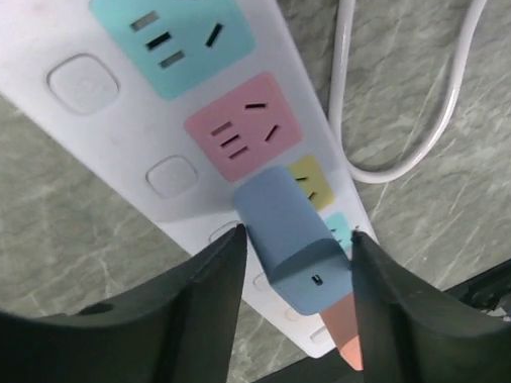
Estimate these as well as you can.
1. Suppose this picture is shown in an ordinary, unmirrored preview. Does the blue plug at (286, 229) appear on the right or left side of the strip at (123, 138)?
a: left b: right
b
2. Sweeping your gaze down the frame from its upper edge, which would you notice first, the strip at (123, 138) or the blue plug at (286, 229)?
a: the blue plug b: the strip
b
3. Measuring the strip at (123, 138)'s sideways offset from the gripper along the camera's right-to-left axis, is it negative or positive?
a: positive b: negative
a
